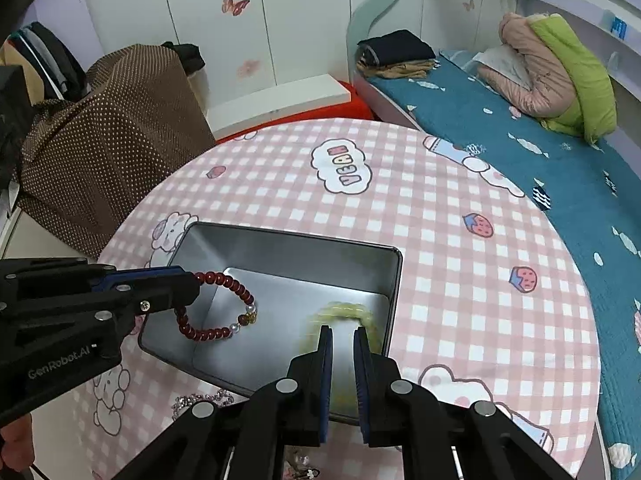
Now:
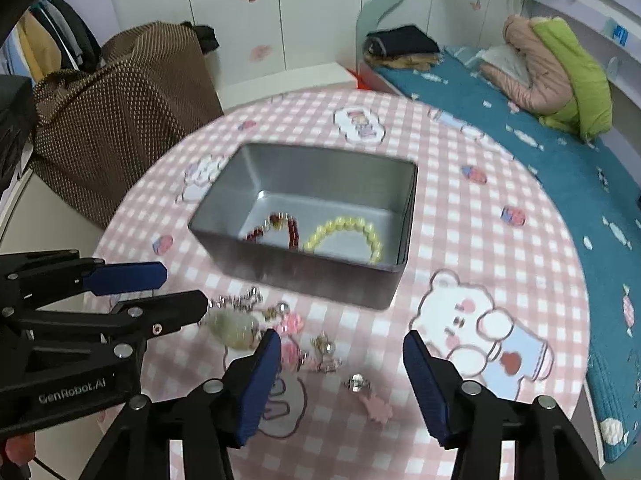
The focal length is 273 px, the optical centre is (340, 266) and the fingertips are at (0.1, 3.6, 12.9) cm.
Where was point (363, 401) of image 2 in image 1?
out of view
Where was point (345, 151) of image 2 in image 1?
[310, 236]
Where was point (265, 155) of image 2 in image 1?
[222, 235]
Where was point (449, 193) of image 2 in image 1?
[448, 257]
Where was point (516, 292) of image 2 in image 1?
[520, 380]
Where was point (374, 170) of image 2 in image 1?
[350, 256]
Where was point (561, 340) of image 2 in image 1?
[565, 423]
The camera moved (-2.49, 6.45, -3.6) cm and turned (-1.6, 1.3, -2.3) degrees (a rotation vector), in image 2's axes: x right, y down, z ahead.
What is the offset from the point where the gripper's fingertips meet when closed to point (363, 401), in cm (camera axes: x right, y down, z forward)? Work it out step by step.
Match in image 1: out of view, so can't triangulate
Depth ≈ 17.0 cm
Right of the camera ≈ 1.6 cm
Down from the camera ≈ 9.2 cm
Offset = (right, down, depth) − fingertips = (1.6, 9.2, 17.0) − (0.1, 3.6, 12.9) = (1.5, 5.6, 4.1) cm
If I closed now, would that point be between the fingertips? no
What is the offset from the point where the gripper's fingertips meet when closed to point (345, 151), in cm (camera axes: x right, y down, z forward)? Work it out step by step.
Match in image 1: (310, 236)
Lens distortion: too large to triangulate
Depth ≈ 19.0 cm
Right of the camera ≈ 0.4 cm
Down from the camera ≈ -8.6 cm
Offset = (right, down, depth) − fingertips = (0.4, -8.6, 19.0) − (0.1, 3.6, 12.9) = (0.3, -12.2, 6.1) cm
If I closed now, would that point be between the fingertips? no
